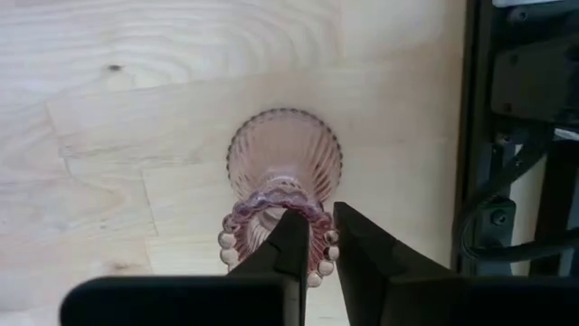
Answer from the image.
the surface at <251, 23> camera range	15 cm
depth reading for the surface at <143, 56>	16 cm
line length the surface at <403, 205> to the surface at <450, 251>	5 cm
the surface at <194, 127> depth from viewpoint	17 cm
